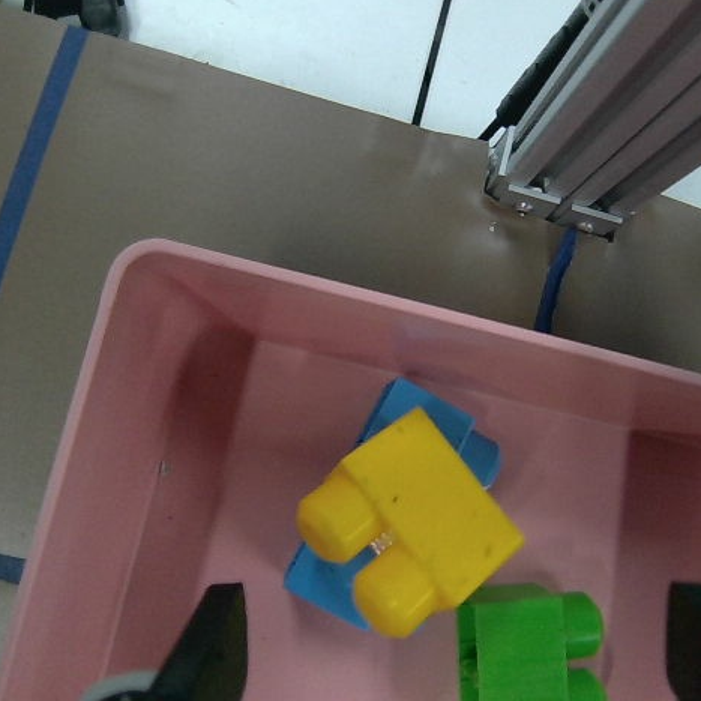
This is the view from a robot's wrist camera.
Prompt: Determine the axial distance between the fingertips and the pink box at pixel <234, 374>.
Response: 6.1 inches.

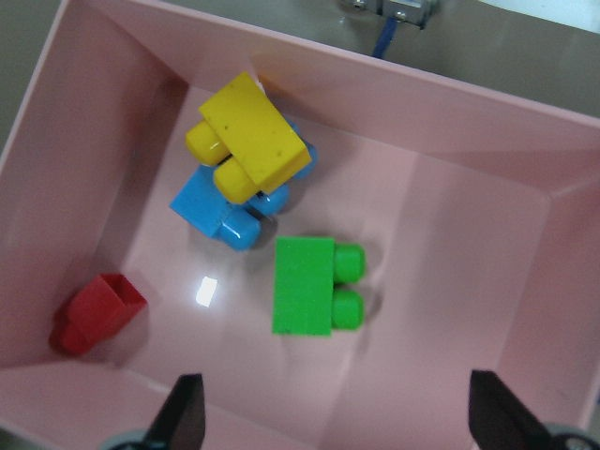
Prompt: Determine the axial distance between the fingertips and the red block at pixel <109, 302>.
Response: 5.4 inches.

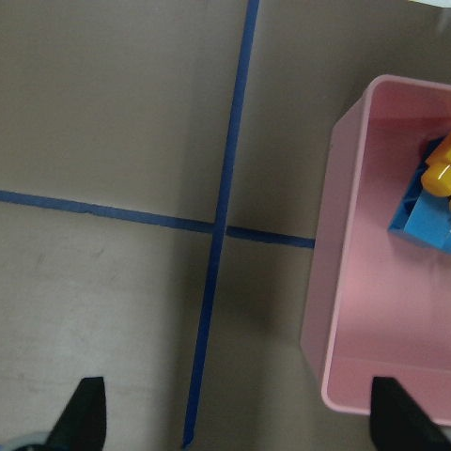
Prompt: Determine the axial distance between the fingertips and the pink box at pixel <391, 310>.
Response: 9.7 inches.

